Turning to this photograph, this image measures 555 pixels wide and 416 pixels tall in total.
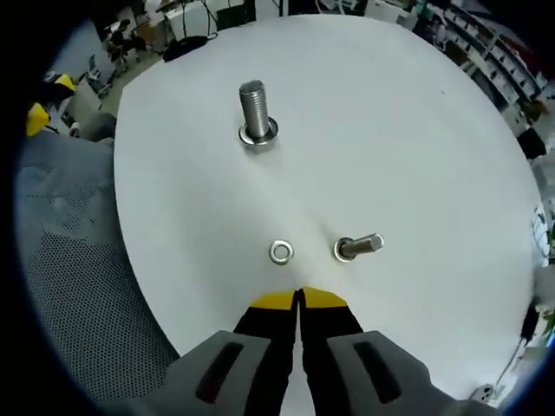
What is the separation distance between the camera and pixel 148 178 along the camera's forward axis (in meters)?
0.157

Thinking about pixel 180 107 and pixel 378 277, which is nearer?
pixel 378 277

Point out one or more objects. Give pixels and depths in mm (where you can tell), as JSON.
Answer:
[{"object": "small steel washer", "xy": [281, 253], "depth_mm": 140}, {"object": "large threaded stud", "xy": [256, 115], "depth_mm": 128}, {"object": "grey mesh chair", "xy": [69, 277]}, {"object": "white table", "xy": [390, 130], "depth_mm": 181}, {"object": "smaller bolt", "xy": [358, 247], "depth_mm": 101}]

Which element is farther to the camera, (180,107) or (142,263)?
(180,107)

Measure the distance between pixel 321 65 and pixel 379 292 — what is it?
30.6 centimetres

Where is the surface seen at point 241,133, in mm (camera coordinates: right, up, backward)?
(-45, 67, -153)

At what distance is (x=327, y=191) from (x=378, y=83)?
0.214m

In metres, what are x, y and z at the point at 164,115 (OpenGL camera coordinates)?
(-0.176, 0.127, -0.185)

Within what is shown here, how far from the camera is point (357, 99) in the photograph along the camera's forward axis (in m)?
0.195

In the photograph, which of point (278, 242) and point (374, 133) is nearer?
point (278, 242)

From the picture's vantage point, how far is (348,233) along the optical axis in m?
0.145

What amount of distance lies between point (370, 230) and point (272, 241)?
83 millimetres

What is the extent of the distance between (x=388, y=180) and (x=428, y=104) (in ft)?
0.697

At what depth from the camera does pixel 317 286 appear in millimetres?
133

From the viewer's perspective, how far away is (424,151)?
0.176 m

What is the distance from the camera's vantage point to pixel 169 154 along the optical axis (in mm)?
166

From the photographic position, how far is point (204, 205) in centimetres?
15.0

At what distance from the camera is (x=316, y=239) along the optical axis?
0.471ft
